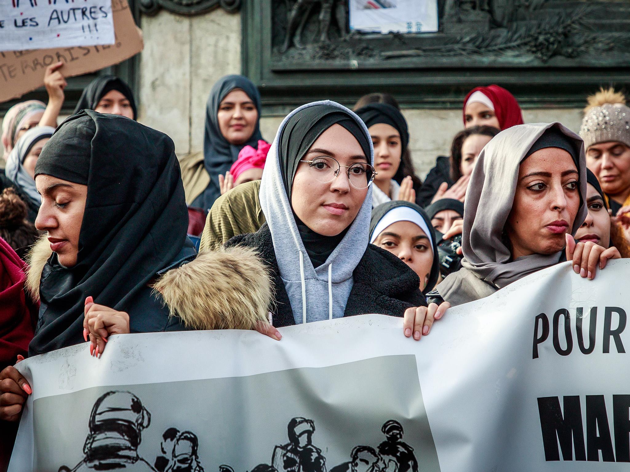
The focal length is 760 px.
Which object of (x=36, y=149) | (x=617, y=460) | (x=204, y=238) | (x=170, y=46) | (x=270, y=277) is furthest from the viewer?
(x=170, y=46)

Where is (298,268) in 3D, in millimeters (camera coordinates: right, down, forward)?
(-62, 118, 2791)

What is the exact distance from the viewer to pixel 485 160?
3.21 metres

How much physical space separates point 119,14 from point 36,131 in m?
0.99

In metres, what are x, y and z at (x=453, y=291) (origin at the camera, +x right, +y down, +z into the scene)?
(0.58, 0.23, 3.16)

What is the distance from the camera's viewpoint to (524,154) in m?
2.95

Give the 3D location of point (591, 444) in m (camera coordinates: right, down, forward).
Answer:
(0.85, 0.64, 2.34)

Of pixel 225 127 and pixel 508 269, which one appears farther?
pixel 225 127

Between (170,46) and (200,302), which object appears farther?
(170,46)

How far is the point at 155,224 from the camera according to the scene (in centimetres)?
261

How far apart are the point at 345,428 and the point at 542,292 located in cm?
80

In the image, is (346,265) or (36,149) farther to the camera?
(36,149)

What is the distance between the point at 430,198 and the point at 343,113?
2.70 metres

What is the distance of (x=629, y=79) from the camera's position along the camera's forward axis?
6.66m

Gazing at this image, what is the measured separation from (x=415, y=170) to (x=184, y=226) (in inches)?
167

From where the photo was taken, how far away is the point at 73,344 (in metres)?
2.47

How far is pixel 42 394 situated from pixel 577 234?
7.88 feet

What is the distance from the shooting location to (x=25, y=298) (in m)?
2.79

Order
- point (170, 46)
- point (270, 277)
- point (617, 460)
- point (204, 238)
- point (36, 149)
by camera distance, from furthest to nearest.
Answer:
point (170, 46) → point (36, 149) → point (204, 238) → point (270, 277) → point (617, 460)

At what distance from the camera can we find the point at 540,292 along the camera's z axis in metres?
2.53

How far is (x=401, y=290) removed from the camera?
2807 mm

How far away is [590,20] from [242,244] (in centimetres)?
516

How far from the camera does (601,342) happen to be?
8.01ft
